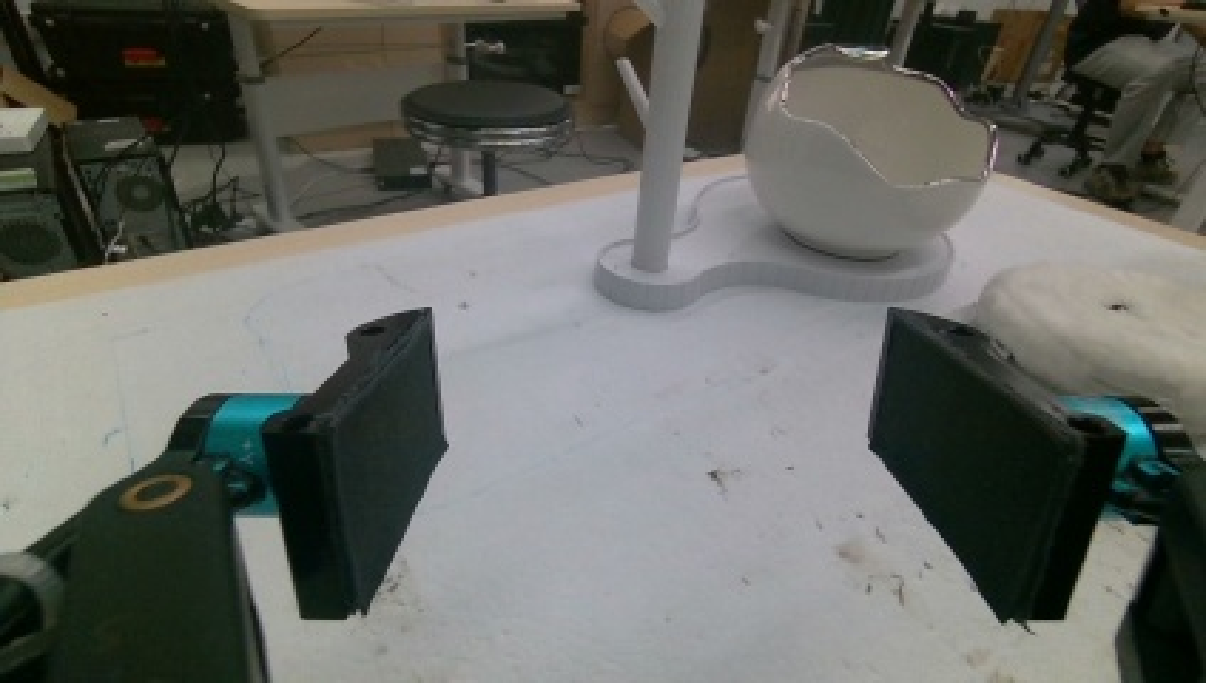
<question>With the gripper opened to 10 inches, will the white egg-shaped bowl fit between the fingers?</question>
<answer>Yes</answer>
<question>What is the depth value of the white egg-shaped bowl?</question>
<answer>Roughly 12.7 inches</answer>
